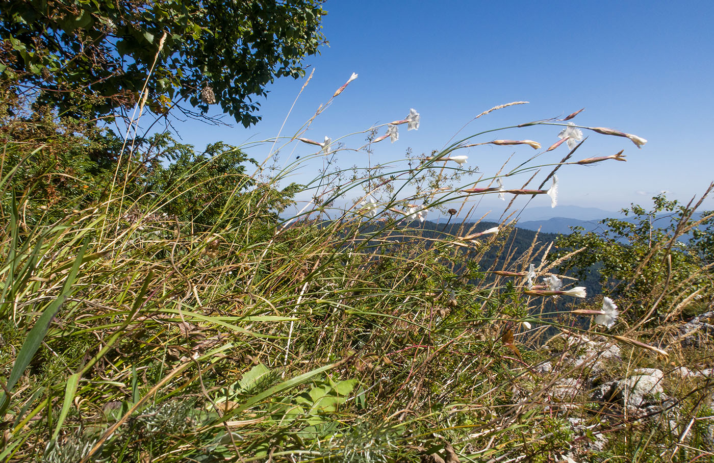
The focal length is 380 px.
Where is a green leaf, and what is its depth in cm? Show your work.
Pixel: (66, 402)
Edges: (54, 439), (76, 373)
Span in the image = √((76 − 54)² + (439 − 373)²) = 70 px
True span ≈ 5.0 cm
Distance = focal length × true span / span in the image = 380 × 5.0 / 70 = 27.1 cm
